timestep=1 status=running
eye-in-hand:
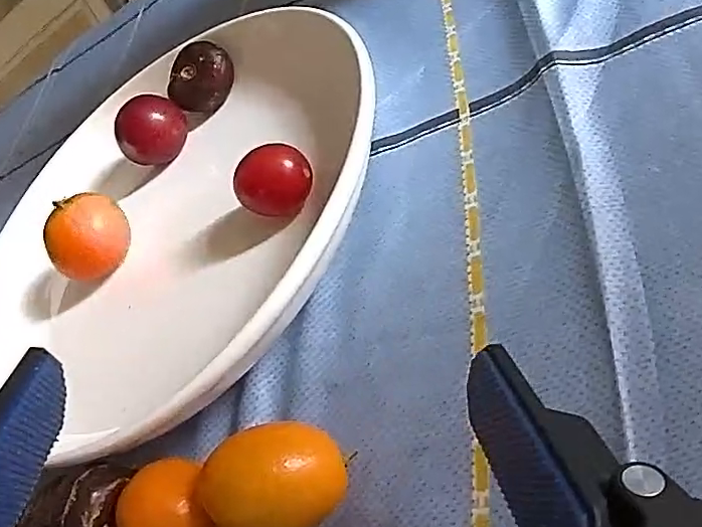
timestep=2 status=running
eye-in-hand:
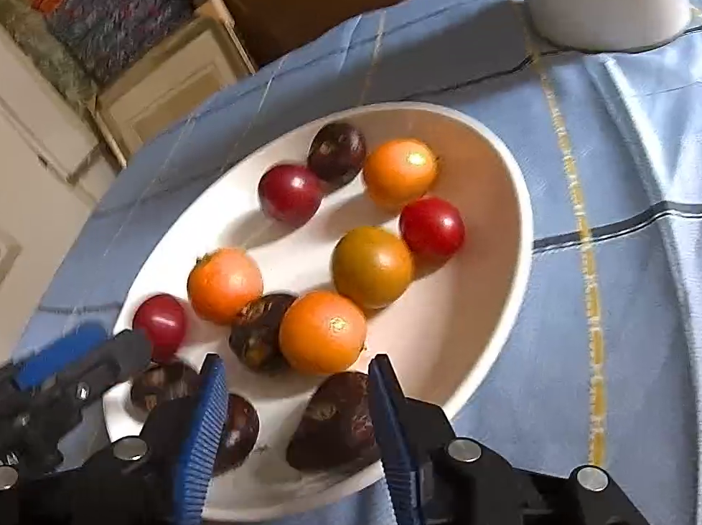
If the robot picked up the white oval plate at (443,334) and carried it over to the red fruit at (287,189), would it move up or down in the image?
Up

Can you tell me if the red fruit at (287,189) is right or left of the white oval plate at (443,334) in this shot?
Left

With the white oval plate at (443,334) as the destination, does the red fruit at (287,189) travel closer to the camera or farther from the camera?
Closer

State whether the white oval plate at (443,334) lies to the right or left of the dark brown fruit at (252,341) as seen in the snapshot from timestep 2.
Right

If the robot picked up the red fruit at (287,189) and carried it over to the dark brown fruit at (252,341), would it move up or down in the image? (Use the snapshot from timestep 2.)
Down

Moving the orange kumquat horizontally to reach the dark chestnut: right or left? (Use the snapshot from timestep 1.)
Right

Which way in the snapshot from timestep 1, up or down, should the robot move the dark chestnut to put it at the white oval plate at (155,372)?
Down

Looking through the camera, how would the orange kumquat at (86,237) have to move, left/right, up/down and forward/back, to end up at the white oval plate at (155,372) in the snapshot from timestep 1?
4.3 cm right, 5.1 cm down, 5.5 cm back

